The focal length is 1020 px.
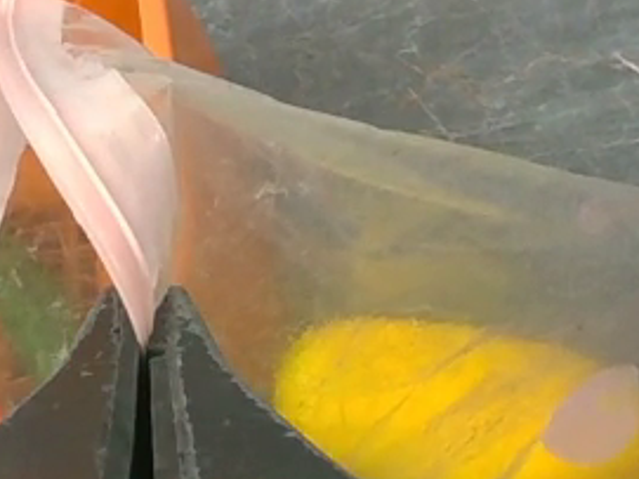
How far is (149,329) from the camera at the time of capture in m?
0.125

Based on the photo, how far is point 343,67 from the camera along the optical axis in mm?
505

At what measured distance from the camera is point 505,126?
0.457 meters

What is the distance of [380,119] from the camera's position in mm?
481

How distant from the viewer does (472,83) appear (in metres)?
0.476

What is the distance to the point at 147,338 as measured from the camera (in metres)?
0.122

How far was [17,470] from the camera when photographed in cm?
8.0

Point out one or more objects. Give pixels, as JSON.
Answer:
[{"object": "zipper", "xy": [95, 130]}, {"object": "bag", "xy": [486, 215]}, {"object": "lemon", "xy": [460, 404]}]
